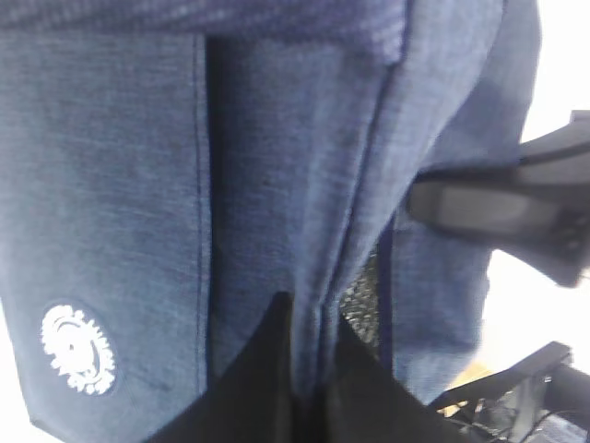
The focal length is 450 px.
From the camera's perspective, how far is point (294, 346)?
9.1 centimetres

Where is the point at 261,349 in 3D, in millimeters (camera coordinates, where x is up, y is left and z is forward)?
(-28, 7, 88)

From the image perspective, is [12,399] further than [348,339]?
Yes

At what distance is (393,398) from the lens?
0.073 metres

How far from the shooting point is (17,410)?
0.237 meters

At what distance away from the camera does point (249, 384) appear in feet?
0.252

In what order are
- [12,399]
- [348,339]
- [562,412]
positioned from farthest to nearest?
1. [562,412]
2. [12,399]
3. [348,339]

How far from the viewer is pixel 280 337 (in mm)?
93

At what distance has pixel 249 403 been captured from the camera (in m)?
0.071

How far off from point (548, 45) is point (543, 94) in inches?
1.82

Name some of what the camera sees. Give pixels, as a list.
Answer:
- white round logo [78, 349]

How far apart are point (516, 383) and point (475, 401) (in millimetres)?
55

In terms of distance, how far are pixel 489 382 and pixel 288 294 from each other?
563 millimetres

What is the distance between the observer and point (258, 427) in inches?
2.52

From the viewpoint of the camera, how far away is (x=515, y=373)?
1.883ft

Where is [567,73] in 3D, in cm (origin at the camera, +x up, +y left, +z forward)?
(14.0, -28.6, 48.2)

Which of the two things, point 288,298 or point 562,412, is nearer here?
point 288,298
